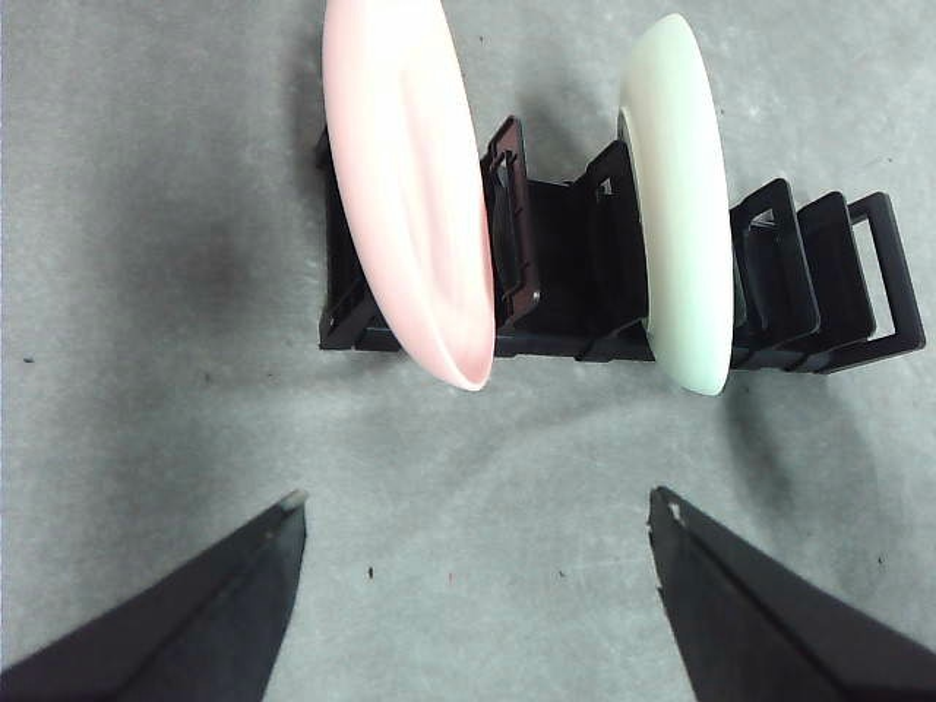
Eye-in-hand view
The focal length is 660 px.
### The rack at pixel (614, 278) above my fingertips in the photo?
yes

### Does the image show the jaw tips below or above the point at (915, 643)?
above

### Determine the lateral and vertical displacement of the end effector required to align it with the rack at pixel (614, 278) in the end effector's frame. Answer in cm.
right: 8.1 cm; down: 2.8 cm

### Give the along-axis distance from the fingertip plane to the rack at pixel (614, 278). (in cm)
28.5 cm

